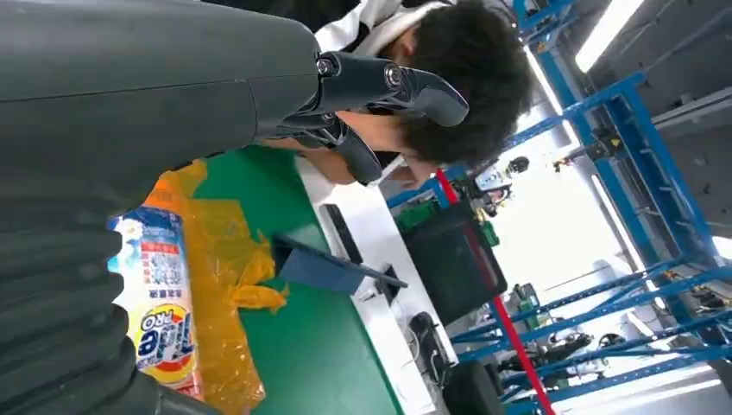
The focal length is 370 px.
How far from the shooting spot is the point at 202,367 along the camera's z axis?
0.378 meters

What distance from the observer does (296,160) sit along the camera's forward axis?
0.864 meters
